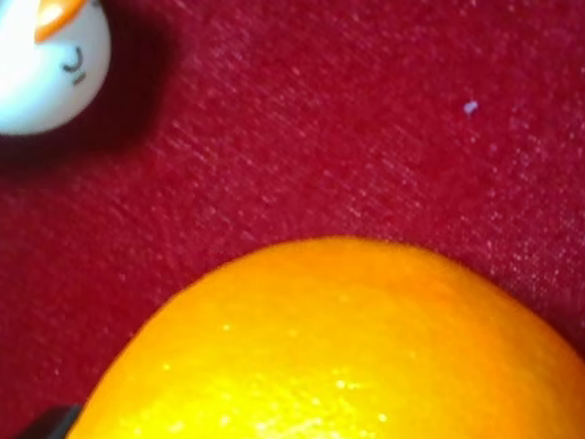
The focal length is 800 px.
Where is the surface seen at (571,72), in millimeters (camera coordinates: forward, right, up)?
(119, 41, 22)

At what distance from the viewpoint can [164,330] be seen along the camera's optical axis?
0.09 meters

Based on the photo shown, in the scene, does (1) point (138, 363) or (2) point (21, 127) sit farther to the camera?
(2) point (21, 127)

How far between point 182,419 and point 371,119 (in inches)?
2.53

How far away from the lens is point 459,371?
0.08 metres

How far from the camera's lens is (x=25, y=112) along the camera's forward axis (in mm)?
112

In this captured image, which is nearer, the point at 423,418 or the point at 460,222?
the point at 423,418

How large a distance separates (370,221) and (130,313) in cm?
4.7

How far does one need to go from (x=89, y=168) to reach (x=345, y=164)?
4.3 centimetres

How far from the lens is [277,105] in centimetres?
12.8

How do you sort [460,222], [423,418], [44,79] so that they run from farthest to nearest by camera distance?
[460,222] → [44,79] → [423,418]

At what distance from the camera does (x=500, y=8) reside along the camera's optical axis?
118 millimetres

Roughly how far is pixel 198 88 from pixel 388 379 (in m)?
0.07

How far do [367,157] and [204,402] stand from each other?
6.1 centimetres

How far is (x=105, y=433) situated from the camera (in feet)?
0.27

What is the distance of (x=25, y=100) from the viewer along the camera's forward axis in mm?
110

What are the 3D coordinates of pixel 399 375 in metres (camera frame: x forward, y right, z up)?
(0.077, 0.010, -0.015)

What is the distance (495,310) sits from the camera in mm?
88

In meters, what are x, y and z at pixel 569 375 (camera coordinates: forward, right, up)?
(0.087, 0.030, -0.017)

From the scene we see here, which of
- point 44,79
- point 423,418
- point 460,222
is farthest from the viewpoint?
point 460,222

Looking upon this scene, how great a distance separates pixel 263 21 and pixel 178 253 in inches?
1.64

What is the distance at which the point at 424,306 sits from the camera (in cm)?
8.4
